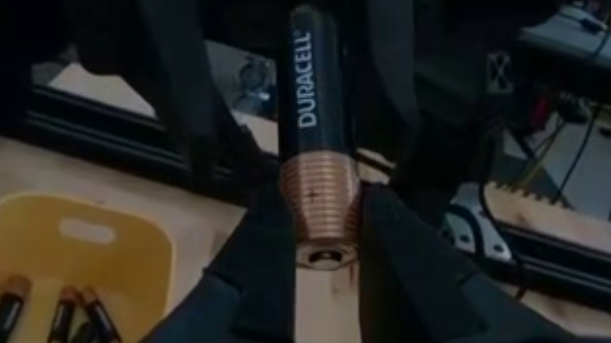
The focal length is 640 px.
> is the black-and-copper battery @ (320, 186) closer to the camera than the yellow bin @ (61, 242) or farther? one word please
closer
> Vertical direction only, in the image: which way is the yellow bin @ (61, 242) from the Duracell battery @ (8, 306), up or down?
up
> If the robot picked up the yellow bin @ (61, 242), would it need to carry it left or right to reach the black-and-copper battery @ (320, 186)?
right
